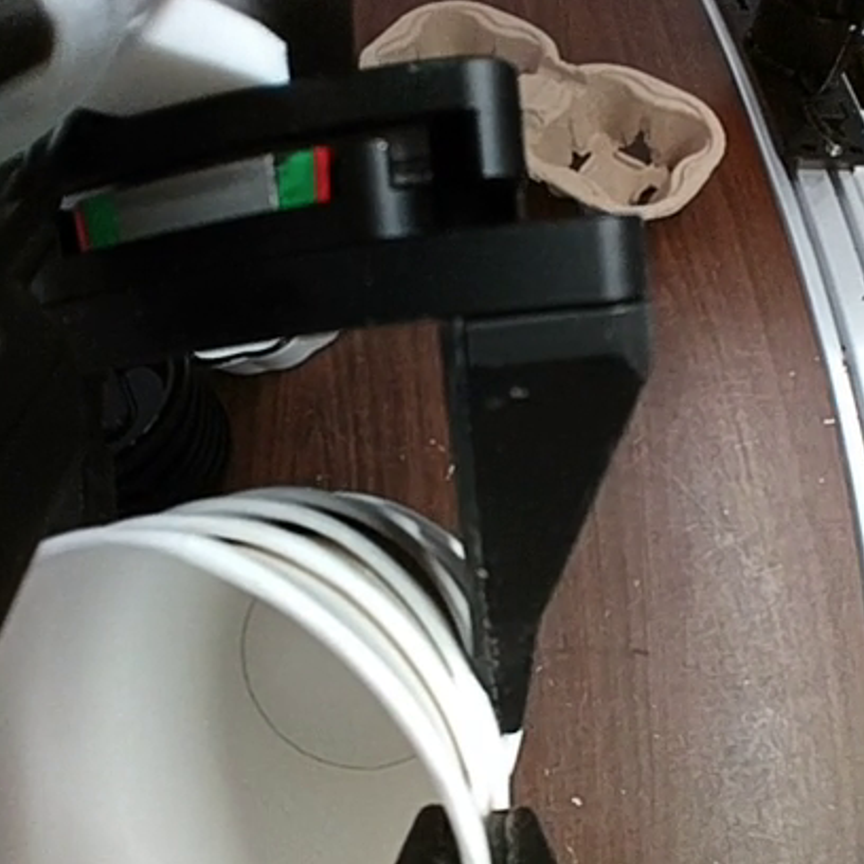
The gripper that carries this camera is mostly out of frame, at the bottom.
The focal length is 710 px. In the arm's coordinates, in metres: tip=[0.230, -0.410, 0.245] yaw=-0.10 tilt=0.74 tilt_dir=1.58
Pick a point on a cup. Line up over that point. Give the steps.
Cup: at (198, 757)
Going straight down, the gripper lands at: (475, 839)
Error right in the image ≈ -0.063 m
Error up in the image ≈ 0.006 m
Image right, in the arm's axes = (cos(yaw), sin(yaw)) = (cos(-0.10), sin(-0.10)) = (0.995, -0.100)
Image up, in the arm's axes = (-sin(yaw), cos(yaw)) = (0.100, 0.995)
Move = error right * image right + error up * image up = -0.063 * (0.995, -0.100) + 0.006 * (0.100, 0.995) = (-0.062, 0.012) m
Goal = tip + move = (0.230, -0.410) + (-0.062, 0.012) = (0.168, -0.398) m
Distance to move = sqrt((-0.062)^2 + 0.012^2) = 0.063 m
Lined up before moving (within 0.02 m)? 0.063 >= 0.02, so no
